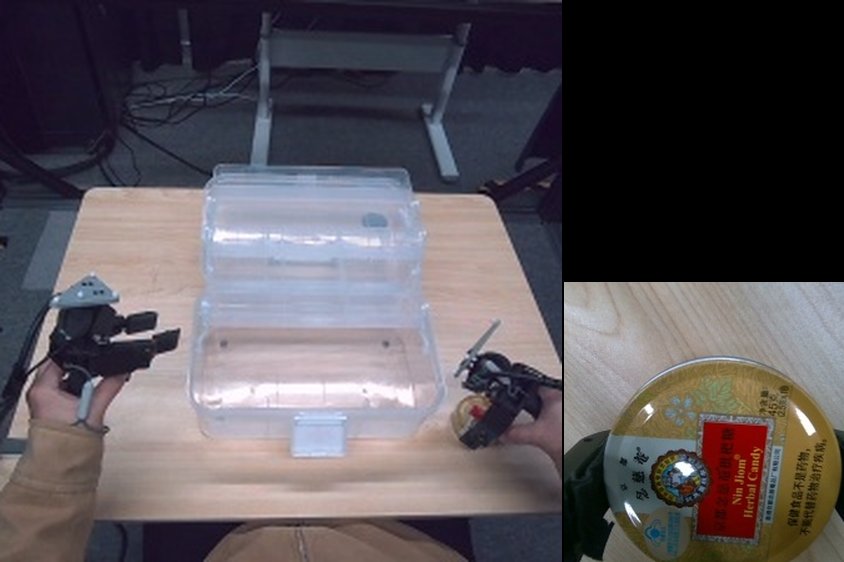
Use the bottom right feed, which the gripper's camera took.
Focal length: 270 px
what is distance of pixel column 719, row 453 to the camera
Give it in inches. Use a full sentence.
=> Seen from the camera, pixel column 719, row 453 lies at a depth of 2.7 in.
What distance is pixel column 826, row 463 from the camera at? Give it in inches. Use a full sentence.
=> Pixel column 826, row 463 has a depth from the camera of 2.7 in.
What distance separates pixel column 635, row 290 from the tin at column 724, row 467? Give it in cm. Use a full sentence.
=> Measured point to point, pixel column 635, row 290 and the tin at column 724, row 467 are 6.5 cm apart.
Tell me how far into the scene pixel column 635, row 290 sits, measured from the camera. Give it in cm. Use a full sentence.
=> The depth of pixel column 635, row 290 is 8.9 cm.
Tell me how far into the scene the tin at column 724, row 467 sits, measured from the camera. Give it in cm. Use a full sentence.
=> The tin at column 724, row 467 has a depth from the camera of 6.9 cm.
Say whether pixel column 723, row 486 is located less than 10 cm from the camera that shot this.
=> yes
